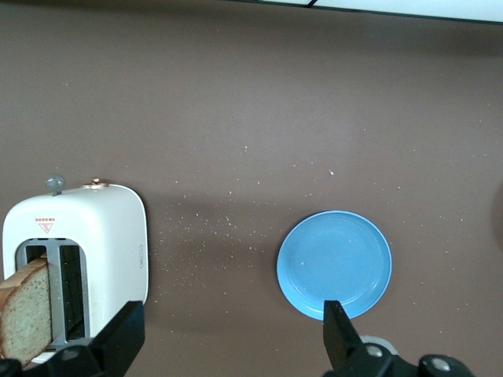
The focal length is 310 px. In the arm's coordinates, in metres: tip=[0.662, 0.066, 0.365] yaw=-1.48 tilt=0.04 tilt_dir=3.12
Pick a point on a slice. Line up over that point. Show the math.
Slice: pixel (25, 298)
Going straight down, the gripper lands at: (249, 200)
Error right in the picture ≈ -0.252 m
Error up in the picture ≈ -0.078 m
Picture right, in the arm's axes = (cos(yaw), sin(yaw)) = (cos(-1.48), sin(-1.48)) = (0.091, -0.996)
Picture up, in the arm's axes = (-sin(yaw), cos(yaw)) = (0.996, 0.091)
Move = error right × picture right + error up × picture up = -0.252 × (0.091, -0.996) + (-0.078) × (0.996, 0.091) = (-0.101, 0.244) m
Target = tip + move = (0.662, 0.066) + (-0.101, 0.244) = (0.561, 0.310) m
Distance to move = √((-0.101)² + 0.244²) = 0.264 m
Lined up before the move (within 0.02 m)? 0.264 ≥ 0.02, so no
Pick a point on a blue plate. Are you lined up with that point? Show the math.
Blue plate: pixel (334, 257)
Going straight down, the gripper lands at: (249, 200)
Error right in the picture ≈ 0.148 m
Error up in the picture ≈ -0.104 m
Picture right, in the arm's axes = (cos(yaw), sin(yaw)) = (cos(-1.48), sin(-1.48)) = (0.091, -0.996)
Picture up, in the arm's axes = (-sin(yaw), cos(yaw)) = (0.996, 0.091)
Move = error right × picture right + error up × picture up = 0.148 × (0.091, -0.996) + (-0.104) × (0.996, 0.091) = (-0.090, -0.157) m
Target = tip + move = (0.662, 0.066) + (-0.090, -0.157) = (0.572, -0.091) m
Distance to move = √((-0.090)² + (-0.157)²) = 0.181 m
Lined up (within 0.02 m)? 0.181 ≥ 0.02, so no
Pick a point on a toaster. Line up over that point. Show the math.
Toaster: pixel (89, 227)
Going straight down, the gripper lands at: (249, 200)
Error right in the picture ≈ -0.193 m
Error up in the picture ≈ -0.005 m
Picture right, in the arm's axes = (cos(yaw), sin(yaw)) = (cos(-1.48), sin(-1.48)) = (0.091, -0.996)
Picture up, in the arm's axes = (-sin(yaw), cos(yaw)) = (0.996, 0.091)
Move = error right × picture right + error up × picture up = -0.193 × (0.091, -0.996) + (-0.005) × (0.996, 0.091) = (-0.023, 0.192) m
Target = tip + move = (0.662, 0.066) + (-0.023, 0.192) = (0.639, 0.258) m
Distance to move = √((-0.023)² + 0.192²) = 0.193 m
Lined up before the move (within 0.02 m)? 0.193 ≥ 0.02, so no
